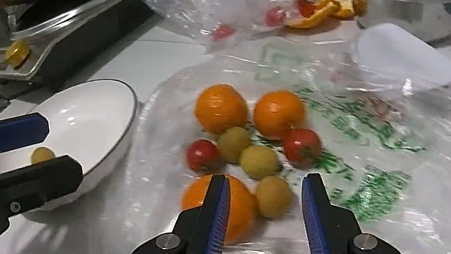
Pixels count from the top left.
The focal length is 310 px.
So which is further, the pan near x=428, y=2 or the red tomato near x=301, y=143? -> Looks like the pan.
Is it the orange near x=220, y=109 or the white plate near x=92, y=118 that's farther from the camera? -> The white plate, I'd say.
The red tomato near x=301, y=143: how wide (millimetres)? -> It's about 26 mm across.
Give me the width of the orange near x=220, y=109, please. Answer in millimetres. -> roughly 41 mm
